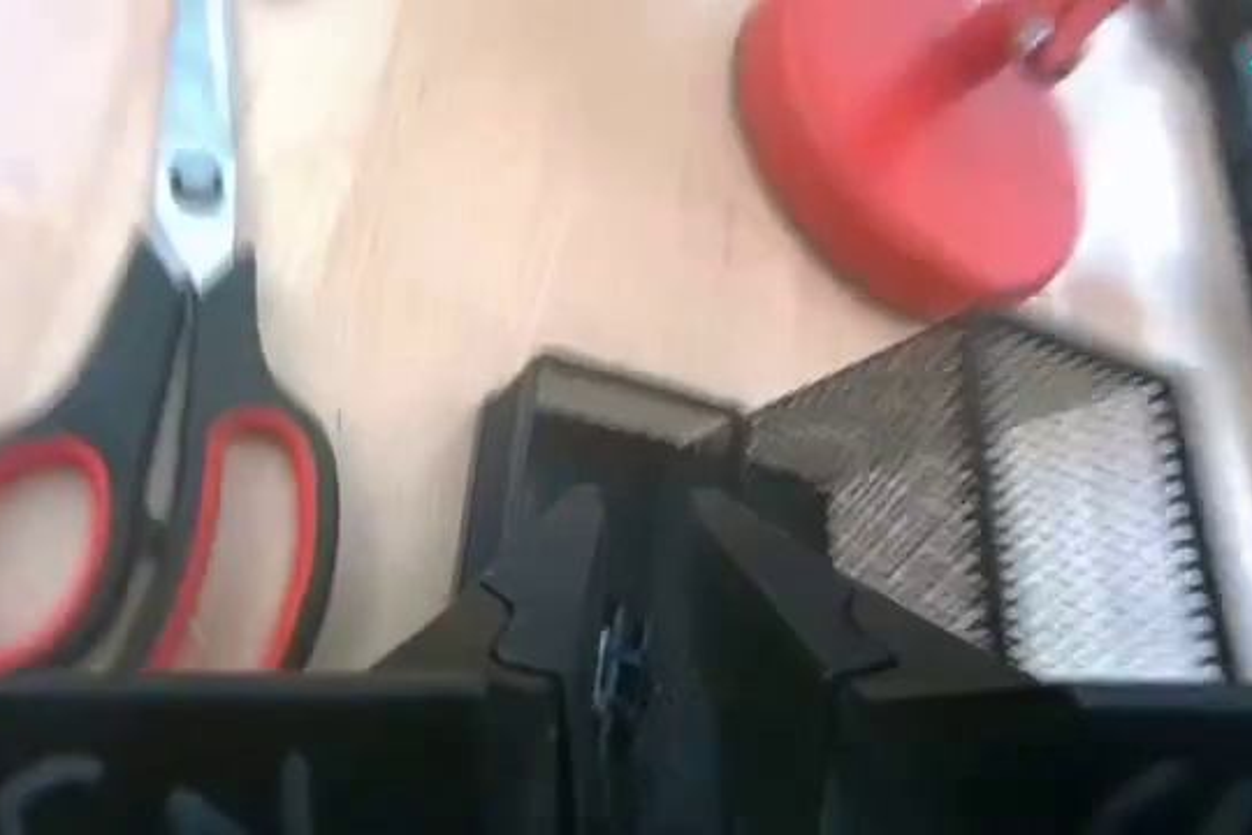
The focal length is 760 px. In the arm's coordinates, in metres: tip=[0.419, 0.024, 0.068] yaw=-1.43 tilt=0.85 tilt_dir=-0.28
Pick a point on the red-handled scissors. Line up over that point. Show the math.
Red-handled scissors: at (184, 309)
Going straight down, the gripper lands at: (480, 608)
Error right in the picture ≈ -0.072 m
Error up in the picture ≈ 0.056 m
Picture right, in the arm's axes = (cos(yaw), sin(yaw)) = (cos(-1.43), sin(-1.43)) = (0.140, -0.990)
Picture up, in the arm's axes = (-sin(yaw), cos(yaw)) = (0.990, 0.140)
Move = error right × picture right + error up × picture up = -0.072 × (0.140, -0.990) + 0.056 × (0.990, 0.140) = (0.045, 0.079) m
New position = tip + move = (0.419, 0.024) + (0.045, 0.079) = (0.464, 0.103) m
Distance to move = √(0.045² + 0.079²) = 0.091 m
Already lined up (within 0.02 m)? 0.091 ≥ 0.02, so no
